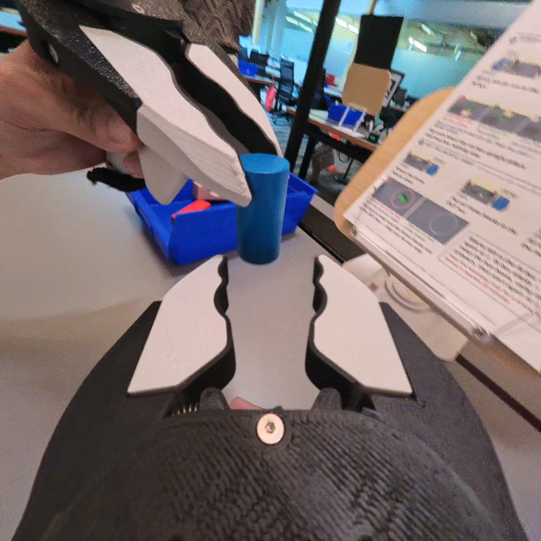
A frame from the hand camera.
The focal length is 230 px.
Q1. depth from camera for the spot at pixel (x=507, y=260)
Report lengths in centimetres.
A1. approximately 25.2 cm

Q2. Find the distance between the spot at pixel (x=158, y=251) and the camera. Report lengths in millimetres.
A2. approximately 377 mm

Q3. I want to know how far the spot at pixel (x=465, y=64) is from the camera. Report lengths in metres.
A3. approximately 4.540 m

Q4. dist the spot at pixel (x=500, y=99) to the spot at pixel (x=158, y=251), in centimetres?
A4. approximately 50.5 cm

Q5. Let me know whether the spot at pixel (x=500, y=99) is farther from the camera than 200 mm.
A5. yes

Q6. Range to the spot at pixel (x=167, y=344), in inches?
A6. approximately 2.9 in

